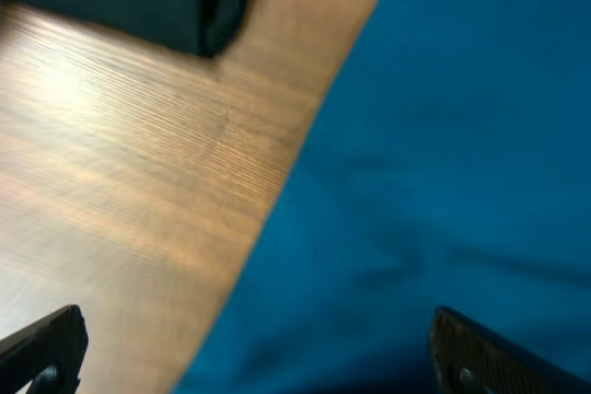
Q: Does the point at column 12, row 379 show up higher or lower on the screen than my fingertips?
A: Lower
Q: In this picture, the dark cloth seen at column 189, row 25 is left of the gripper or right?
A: Left
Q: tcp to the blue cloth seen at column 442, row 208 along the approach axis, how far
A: ~15.7 cm
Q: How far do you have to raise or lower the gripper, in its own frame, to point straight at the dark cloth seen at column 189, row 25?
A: 7.2 cm up
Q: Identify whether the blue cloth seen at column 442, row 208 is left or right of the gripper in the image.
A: Right
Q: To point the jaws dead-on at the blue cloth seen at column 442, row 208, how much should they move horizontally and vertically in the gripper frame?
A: 13.3 cm right, then 4.7 cm down
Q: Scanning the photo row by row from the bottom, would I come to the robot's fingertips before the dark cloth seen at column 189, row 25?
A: Yes
